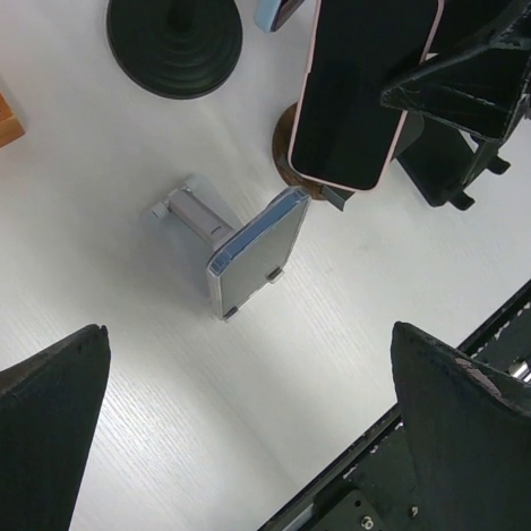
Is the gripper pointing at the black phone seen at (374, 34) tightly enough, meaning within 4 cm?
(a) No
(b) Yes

a

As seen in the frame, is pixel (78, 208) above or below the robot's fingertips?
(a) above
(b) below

a

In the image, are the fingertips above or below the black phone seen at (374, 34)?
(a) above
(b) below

b

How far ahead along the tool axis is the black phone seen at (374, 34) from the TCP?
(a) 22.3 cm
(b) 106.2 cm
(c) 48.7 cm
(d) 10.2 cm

a

